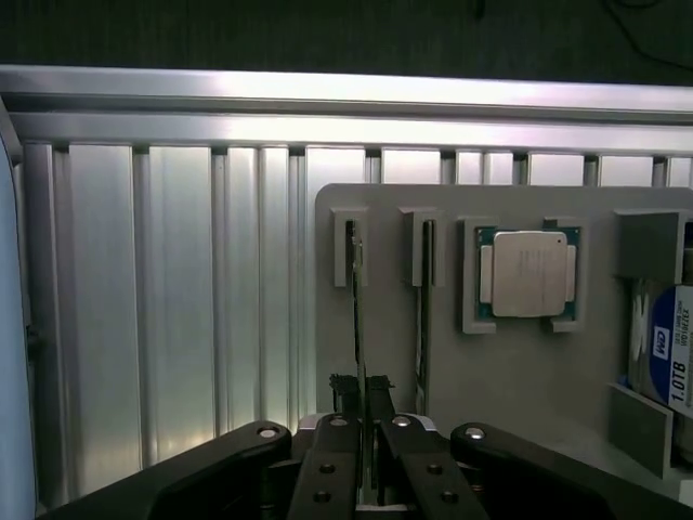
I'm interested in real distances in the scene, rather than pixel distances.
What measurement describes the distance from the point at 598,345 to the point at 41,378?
0.297 m

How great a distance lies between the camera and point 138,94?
213mm

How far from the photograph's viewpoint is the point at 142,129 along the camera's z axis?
0.216 m

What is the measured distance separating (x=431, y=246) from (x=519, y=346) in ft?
0.253

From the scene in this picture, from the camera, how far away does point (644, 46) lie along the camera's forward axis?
3.585 feet

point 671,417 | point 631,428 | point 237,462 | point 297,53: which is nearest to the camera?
point 237,462

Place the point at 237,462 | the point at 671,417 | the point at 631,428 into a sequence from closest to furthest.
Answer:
the point at 237,462, the point at 671,417, the point at 631,428

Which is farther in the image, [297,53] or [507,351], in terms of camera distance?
[297,53]

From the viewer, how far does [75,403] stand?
22.4 cm

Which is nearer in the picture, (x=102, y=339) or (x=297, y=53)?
(x=102, y=339)

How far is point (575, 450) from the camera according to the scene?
232 mm

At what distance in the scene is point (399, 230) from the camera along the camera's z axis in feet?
0.716

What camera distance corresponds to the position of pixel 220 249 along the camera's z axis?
224 mm

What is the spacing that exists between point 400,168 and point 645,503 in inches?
7.03

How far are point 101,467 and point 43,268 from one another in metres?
0.111

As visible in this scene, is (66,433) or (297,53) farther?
(297,53)

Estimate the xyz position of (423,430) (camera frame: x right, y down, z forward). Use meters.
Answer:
(0.019, 0.041, 0.106)

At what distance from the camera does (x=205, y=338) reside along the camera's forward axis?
0.226 m

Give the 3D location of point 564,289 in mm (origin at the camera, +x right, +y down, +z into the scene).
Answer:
(109, 12, 212)

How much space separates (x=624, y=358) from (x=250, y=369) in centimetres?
20.3

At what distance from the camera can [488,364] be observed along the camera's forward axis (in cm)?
22.5

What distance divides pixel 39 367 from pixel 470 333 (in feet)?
0.736

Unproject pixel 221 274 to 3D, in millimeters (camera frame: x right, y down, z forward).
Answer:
(-65, 5, 225)
